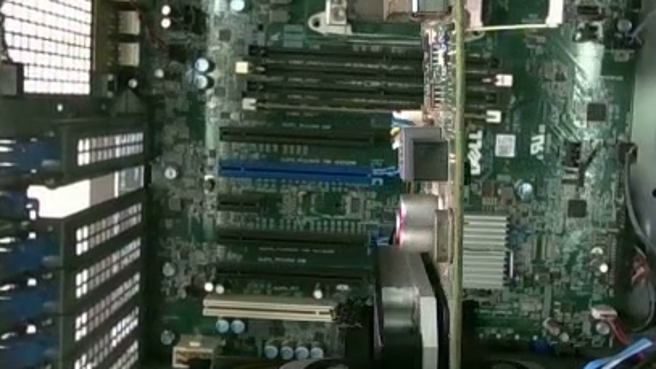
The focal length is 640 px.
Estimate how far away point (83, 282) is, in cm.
29.4
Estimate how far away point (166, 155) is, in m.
0.38
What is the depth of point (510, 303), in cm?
38.4
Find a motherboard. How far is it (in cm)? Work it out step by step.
Position in the image: (279, 79)
Endpoints: (136, 90), (629, 109)
Size in the image = sqrt((629 - 136)^2 + (109 - 90)^2) = 493 px
Real size: about 29.3 cm
Distance = focal length * real size / size in the image = 640 * 29.3 / 493 = 38.0 cm
